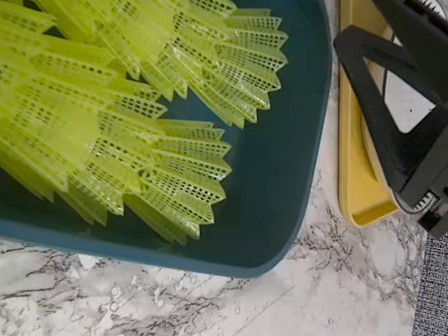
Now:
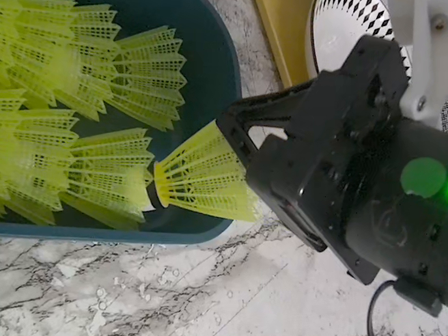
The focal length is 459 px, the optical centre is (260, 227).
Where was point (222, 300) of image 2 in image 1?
[229, 316]
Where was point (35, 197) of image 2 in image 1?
[94, 192]
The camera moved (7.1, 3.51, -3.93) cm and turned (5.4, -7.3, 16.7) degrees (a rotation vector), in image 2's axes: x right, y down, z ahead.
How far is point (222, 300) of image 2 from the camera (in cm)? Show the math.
In image 1: (229, 316)
Lens distortion: small, but non-square pixels can throw off triangulation
Depth ~ 36.3 cm
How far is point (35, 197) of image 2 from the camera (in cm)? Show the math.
In image 1: (94, 192)
Lens distortion: small
Without the rotation = (94, 192) rotated by (-5.4, 7.3, -16.7) degrees = (160, 274)
Disparity in x = 160 - 35 = 125 px
Pixels from centre = 160 - 260 = -100 px
Depth = (focal length * move right - pixels from centre * move ahead) / disparity = (459 * 7.1 - (-100) * (-3.93)) / 125 = (3258.9 - 393) / 125 = 2865.9 / 125 = 22.9 cm
